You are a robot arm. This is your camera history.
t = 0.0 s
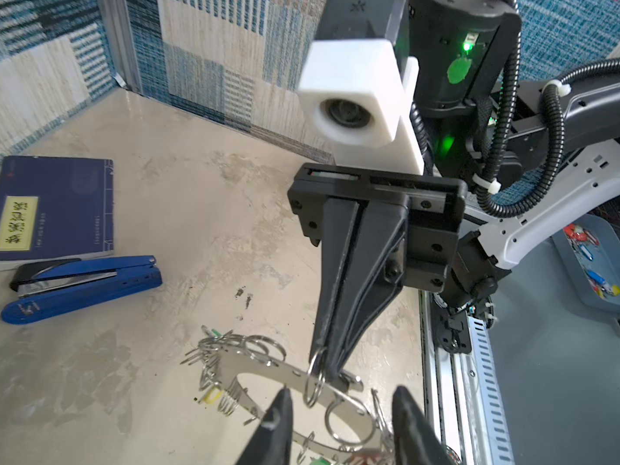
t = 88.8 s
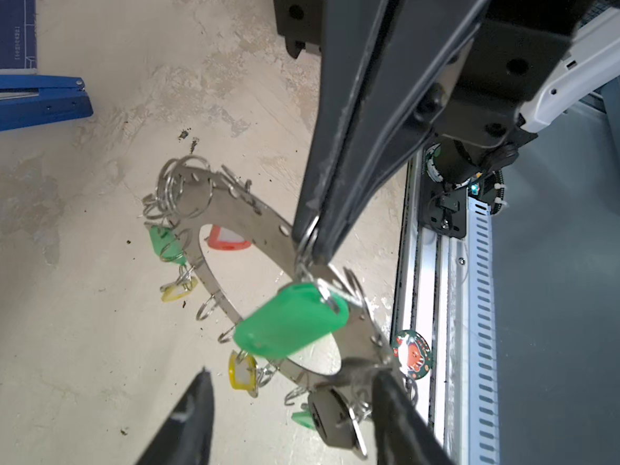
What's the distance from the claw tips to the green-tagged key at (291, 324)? Roughly 2 cm
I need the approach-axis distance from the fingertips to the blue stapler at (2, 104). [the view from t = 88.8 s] Roughly 31 cm
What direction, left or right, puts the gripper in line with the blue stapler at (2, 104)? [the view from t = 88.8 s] Left
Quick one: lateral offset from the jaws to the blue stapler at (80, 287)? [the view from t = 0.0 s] 32 cm left
